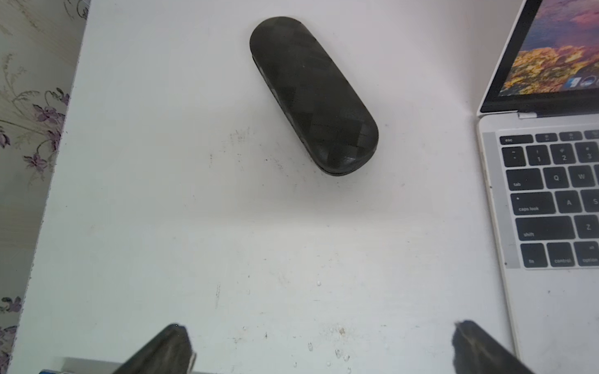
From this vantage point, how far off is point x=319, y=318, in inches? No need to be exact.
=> 9 in
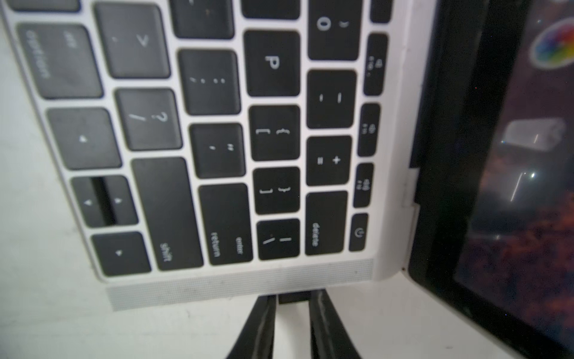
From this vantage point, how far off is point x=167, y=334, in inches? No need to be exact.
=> 3 in
